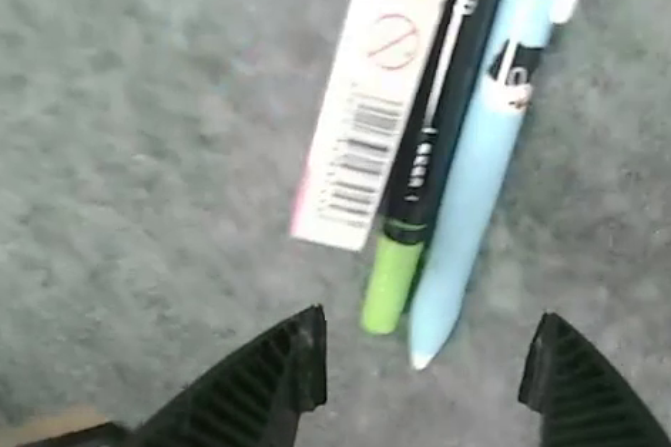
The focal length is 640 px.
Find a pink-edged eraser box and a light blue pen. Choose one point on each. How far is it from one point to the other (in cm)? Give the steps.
Pink-edged eraser box: pixel (368, 117), depth ≈ 12.1 cm
Light blue pen: pixel (499, 130), depth ≈ 12.8 cm
Offset in the image plane ≈ 2.6 cm
Depth offset = 12.8 - 12.1 = 0.7 cm
Distance = √(offset in the image plane² + depth offset²) = √(2.6² + 0.7²) = 2.7 cm
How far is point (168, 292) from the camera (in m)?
0.160
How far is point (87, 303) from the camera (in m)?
0.162
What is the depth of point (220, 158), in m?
0.143
